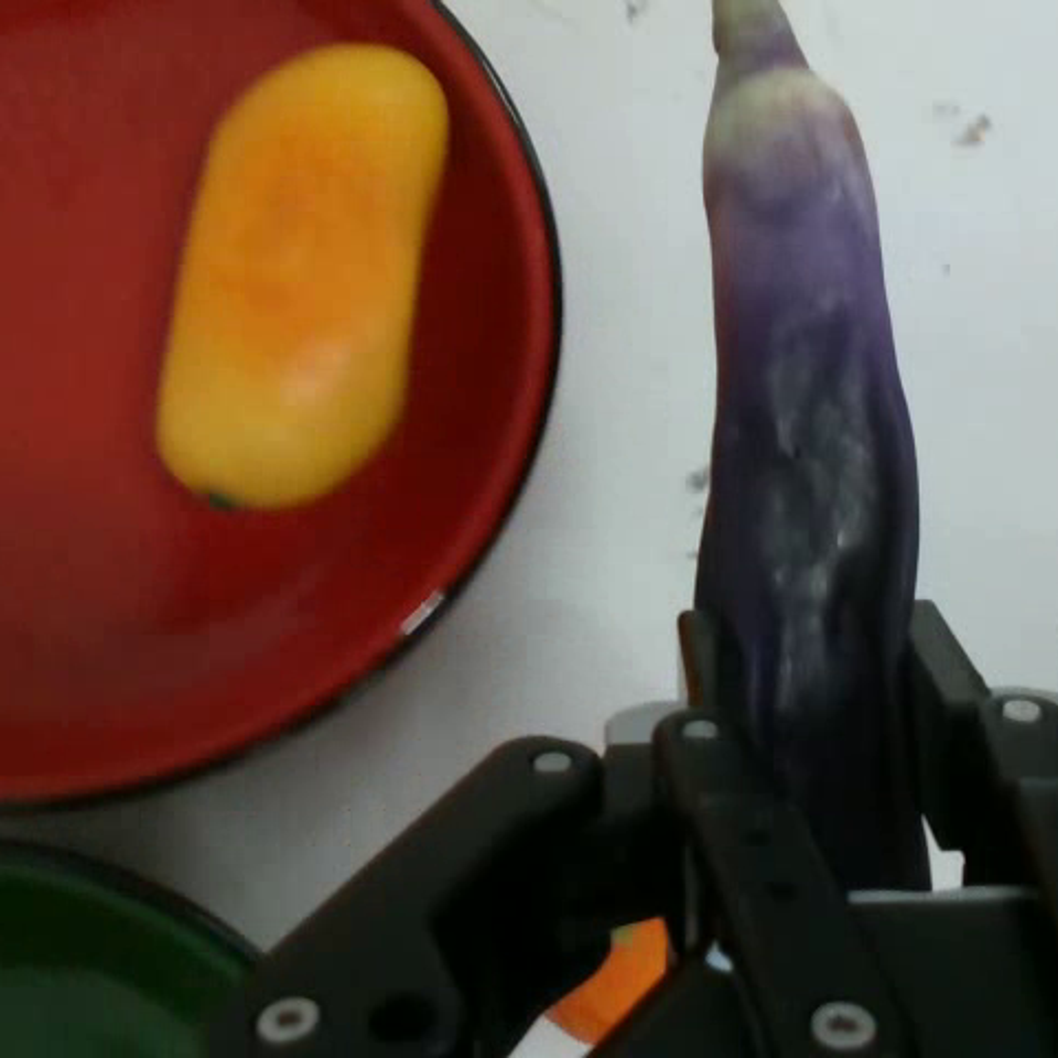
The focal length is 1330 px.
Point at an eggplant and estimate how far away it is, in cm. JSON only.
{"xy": [807, 508], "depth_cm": 18.0}
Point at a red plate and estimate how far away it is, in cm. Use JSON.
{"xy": [27, 664], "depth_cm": 32.5}
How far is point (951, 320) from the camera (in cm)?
38.2
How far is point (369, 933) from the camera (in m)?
0.114
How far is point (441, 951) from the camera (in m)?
0.115
